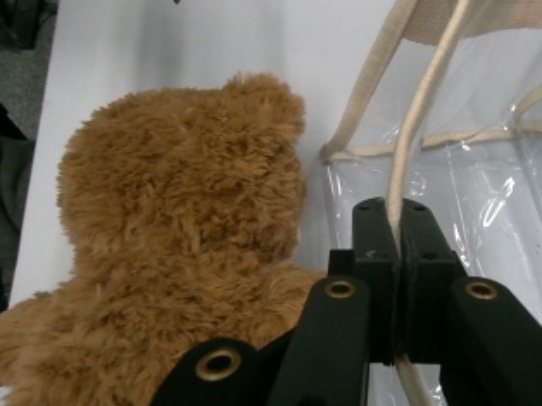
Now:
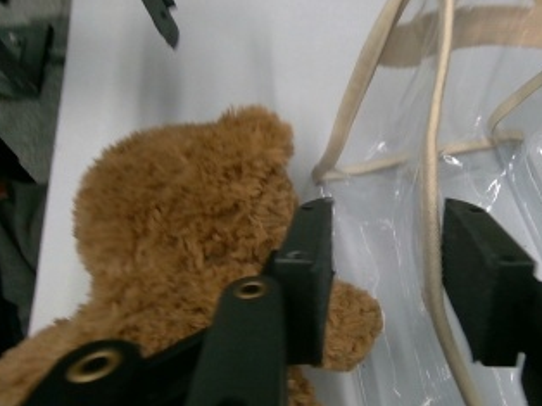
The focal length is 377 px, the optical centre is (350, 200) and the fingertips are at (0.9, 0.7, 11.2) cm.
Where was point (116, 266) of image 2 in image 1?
[102, 244]
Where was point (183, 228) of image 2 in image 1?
[179, 207]
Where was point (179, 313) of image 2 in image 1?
[169, 302]
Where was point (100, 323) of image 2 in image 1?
[82, 307]
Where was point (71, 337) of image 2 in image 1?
[49, 320]
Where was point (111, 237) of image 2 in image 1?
[97, 211]
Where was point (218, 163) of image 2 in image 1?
[221, 136]
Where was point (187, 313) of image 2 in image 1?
[178, 302]
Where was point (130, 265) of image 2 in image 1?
[118, 243]
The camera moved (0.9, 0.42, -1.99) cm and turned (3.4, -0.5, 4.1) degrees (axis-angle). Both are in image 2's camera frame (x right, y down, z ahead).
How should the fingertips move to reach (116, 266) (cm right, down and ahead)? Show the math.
Same point in image 1: (102, 244)
Lens distortion: small
With the camera's turn undone = (102, 244) rotated by (-3.4, 0.5, -4.1) degrees = (109, 284)
Parallax in y = 284 - 266 = 18 px
Pixels from centre = 284 - 200 = 84 px
Depth = (focal length * move down - pixels from centre * move ahead) / parallax = (377 * 0.42 - 84 * (-1.99)) / 18 = (158.34 - (-167.16)) / 18 = 325.5 / 18 = 18.1 cm
Right of the camera = (x - centre x) * depth / focal length = (116 - 350) * 18.1 / 377 = -11.2 cm
Down from the camera = (y - centre y) * depth / focal length = (266 - 200) * 18.1 / 377 = 3.2 cm
From the fingertips = (right, down, depth) - fingertips = (-11.2, 3.2, 18.1) - (0.9, 0.7, 11.2) = (-12.1, 2.5, 6.9) cm
Between the fingers? no
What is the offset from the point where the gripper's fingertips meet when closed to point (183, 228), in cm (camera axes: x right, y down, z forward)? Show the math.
Same point in image 1: (179, 207)
Lens distortion: small
With the camera's turn undone = (179, 207) rotated by (-3.4, 0.5, -4.1) degrees = (184, 241)
Parallax in y = 241 - 228 = 13 px
Pixels from centre = 241 - 200 = 41 px
Depth = (focal length * move down - pixels from centre * move ahead) / parallax = (377 * 0.42 - 41 * (-1.99)) / 13 = (158.34 - (-81.59)) / 13 = 239.93 / 13 = 18.5 cm
Right of the camera = (x - centre x) * depth / focal length = (183 - 350) * 18.5 / 377 = -8.2 cm
Down from the camera = (y - centre y) * depth / focal length = (228 - 200) * 18.5 / 377 = 1.4 cm
From the fingertips = (right, down, depth) - fingertips = (-8.2, 1.4, 18.5) - (0.9, 0.7, 11.2) = (-9.1, 0.7, 7.3) cm
Between the fingers? no
